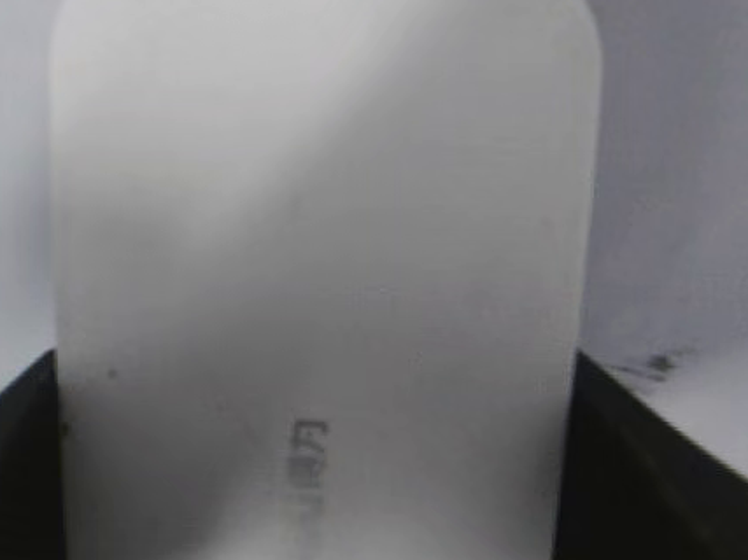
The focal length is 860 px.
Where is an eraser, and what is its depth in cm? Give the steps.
Position in the image: (319, 289)
Endpoints: (56, 299), (580, 299)
Span in pixels = 580 - 56 = 524 px
Actual span ≈ 5.8 cm
Distance = focal length * actual span / span in pixels = 860 * 5.8 / 524 = 9.5 cm
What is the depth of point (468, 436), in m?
0.098
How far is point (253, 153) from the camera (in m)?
0.092
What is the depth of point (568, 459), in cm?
10.2
